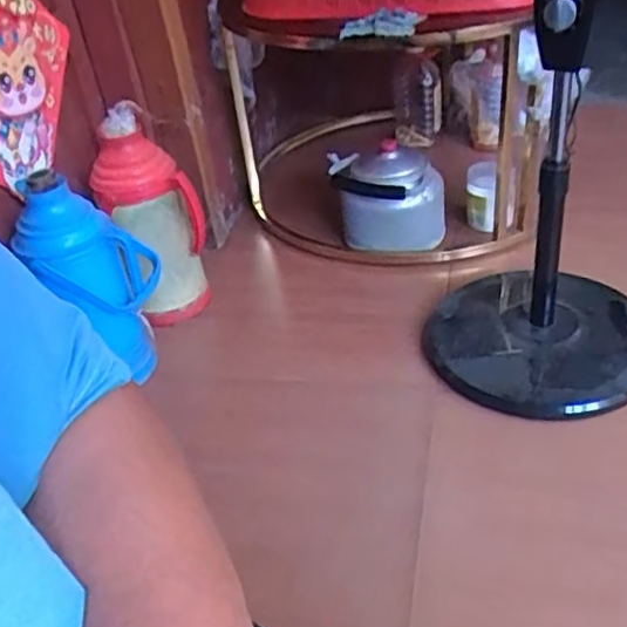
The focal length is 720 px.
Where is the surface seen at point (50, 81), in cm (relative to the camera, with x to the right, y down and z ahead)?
(-42.0, -37.2, 115.6)

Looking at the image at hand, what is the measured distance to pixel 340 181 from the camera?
135.6 centimetres

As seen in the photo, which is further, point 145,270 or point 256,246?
point 256,246

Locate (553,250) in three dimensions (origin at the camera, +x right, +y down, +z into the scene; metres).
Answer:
(0.367, -0.097, 1.084)

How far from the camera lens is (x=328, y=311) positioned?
1.386 m

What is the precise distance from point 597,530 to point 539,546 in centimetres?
7.6

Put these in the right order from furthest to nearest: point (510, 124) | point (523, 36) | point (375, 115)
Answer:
point (375, 115), point (510, 124), point (523, 36)

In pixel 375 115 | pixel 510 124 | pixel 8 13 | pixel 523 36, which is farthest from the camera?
pixel 375 115

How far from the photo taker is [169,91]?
1.285 meters

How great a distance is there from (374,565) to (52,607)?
77.6 cm

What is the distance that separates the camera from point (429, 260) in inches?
54.63

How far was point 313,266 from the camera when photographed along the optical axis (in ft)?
4.806

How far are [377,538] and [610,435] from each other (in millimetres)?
360

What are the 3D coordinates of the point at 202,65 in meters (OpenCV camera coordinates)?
(-0.217, -0.486, 1.404)

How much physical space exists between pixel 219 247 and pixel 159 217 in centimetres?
31.1

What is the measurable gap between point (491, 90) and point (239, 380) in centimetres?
94.0

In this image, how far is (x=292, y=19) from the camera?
45.87 inches

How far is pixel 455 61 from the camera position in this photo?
162.6 cm

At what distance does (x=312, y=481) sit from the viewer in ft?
3.435

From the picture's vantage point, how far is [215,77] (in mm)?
1421

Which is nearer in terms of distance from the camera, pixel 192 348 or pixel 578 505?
pixel 578 505

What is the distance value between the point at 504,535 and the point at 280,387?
0.430 meters

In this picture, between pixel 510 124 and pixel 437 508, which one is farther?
pixel 510 124
